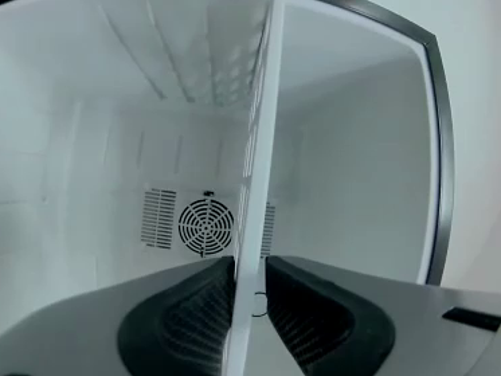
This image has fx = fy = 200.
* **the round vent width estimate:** 8.1 centimeters.
